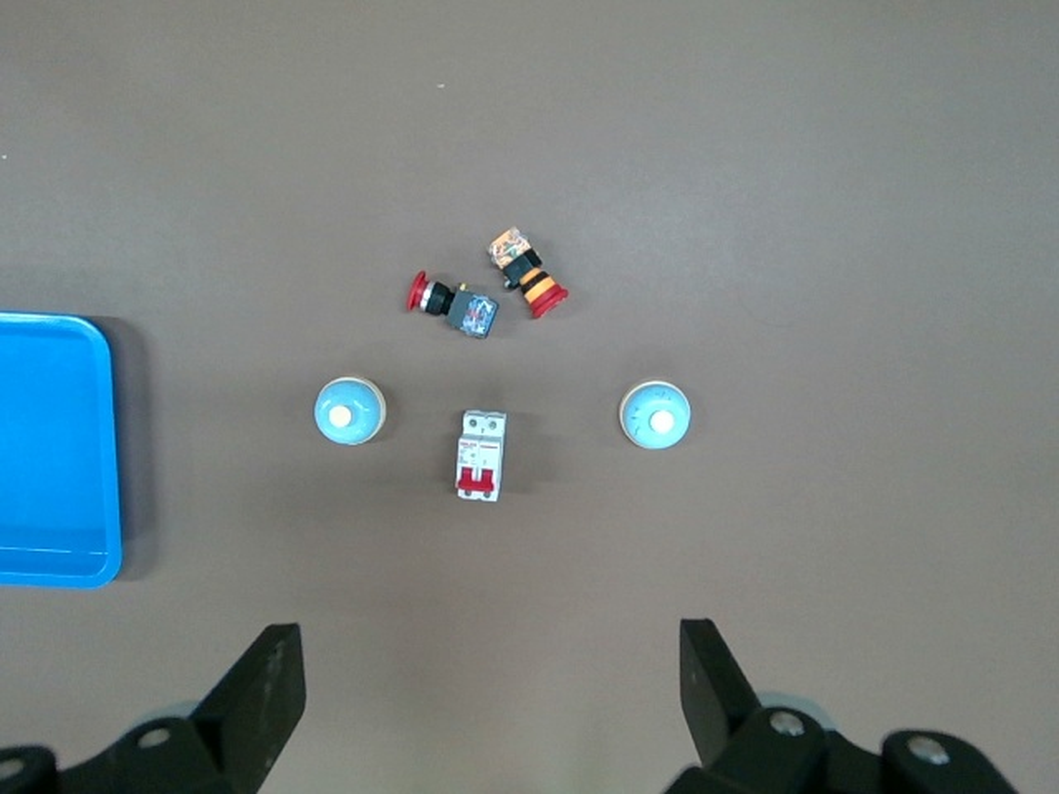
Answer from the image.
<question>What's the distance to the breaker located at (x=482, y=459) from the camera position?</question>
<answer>0.548 meters</answer>
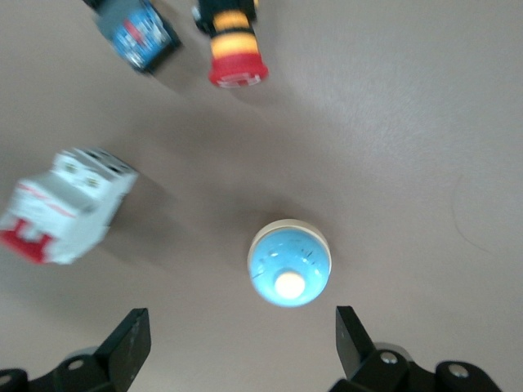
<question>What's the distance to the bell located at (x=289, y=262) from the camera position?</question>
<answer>0.215 meters</answer>
